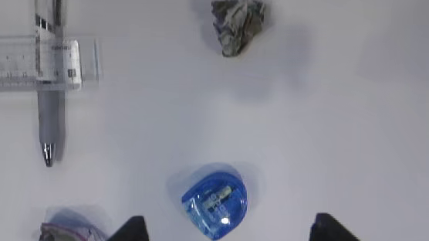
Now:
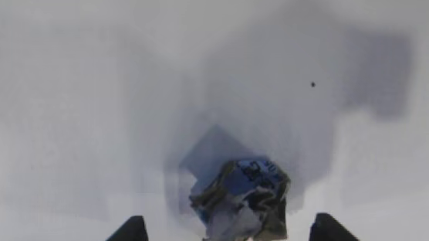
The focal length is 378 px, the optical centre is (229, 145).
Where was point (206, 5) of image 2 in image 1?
out of view
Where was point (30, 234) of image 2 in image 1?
[128, 50]
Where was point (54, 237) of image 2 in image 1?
[141, 53]
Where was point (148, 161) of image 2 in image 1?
[195, 4]
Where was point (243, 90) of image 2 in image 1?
out of view
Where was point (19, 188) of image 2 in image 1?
[127, 20]
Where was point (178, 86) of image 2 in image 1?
out of view
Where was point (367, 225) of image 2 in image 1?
[319, 47]
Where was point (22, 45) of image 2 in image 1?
out of view
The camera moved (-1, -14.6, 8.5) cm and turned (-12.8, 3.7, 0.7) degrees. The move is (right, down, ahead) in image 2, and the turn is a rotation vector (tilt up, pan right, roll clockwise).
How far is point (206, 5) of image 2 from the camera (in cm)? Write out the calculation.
Same point in image 1: out of view, so can't triangulate
Estimated depth ~ 11.2 cm
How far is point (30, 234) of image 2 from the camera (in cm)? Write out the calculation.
Same point in image 1: (128, 50)
Lens distortion: small
With the camera's turn undone = (128, 50) rotated by (12.8, -3.7, -0.7) degrees = (89, -48)
Parallax in y = -48 - 234 = -282 px
Pixels from centre = -48 - 145 = -193 px
Depth = (focal length * move down - pixels from centre * move ahead) / parallax = (378 * (-14.6) - (-193) * 8.5) / (-282) = (-5518.8 - (-1640.5)) / (-282) = -3878.3 / (-282) = 13.8 cm
